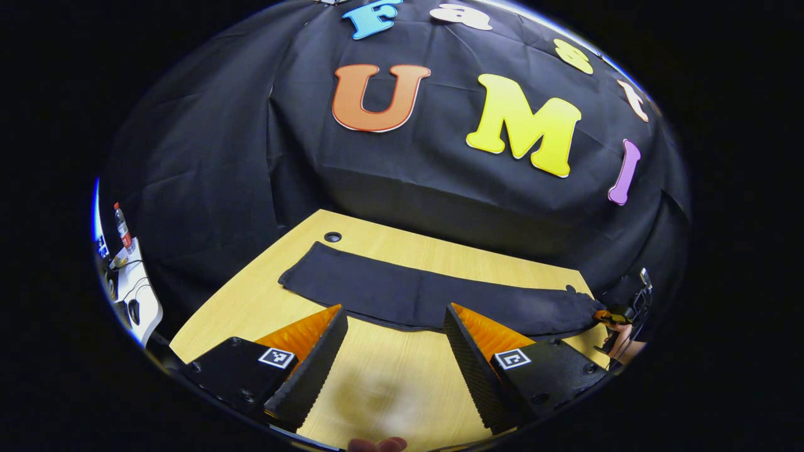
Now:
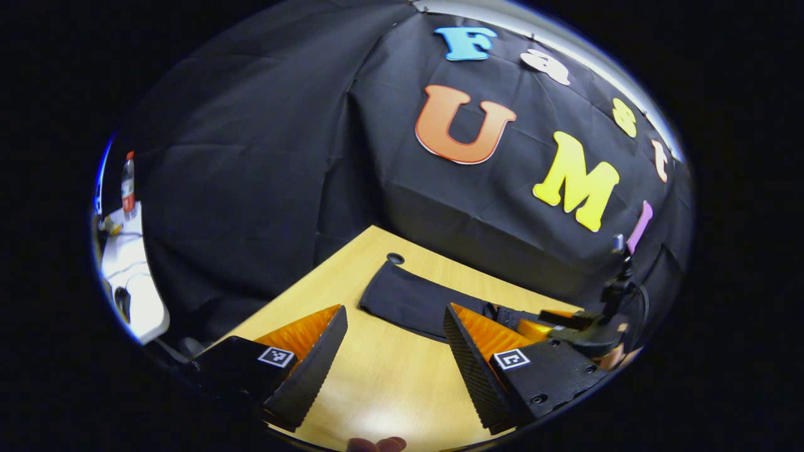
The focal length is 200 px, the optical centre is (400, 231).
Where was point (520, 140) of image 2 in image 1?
[440, 93]
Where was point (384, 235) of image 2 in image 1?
[330, 216]
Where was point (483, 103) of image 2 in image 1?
[393, 68]
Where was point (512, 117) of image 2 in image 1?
[426, 72]
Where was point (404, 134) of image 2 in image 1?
[324, 119]
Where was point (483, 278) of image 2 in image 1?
[435, 245]
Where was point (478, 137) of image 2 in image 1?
[393, 102]
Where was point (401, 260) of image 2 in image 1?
[339, 238]
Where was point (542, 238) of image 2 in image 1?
[493, 193]
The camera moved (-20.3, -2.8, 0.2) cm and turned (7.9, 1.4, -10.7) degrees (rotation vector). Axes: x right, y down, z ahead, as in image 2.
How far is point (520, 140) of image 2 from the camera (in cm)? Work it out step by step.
In image 1: (440, 93)
Lens distortion: too large to triangulate
Depth ≈ 48.9 cm
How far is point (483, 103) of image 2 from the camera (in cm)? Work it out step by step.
In image 1: (393, 68)
Lens distortion: too large to triangulate
Depth ≈ 47.8 cm
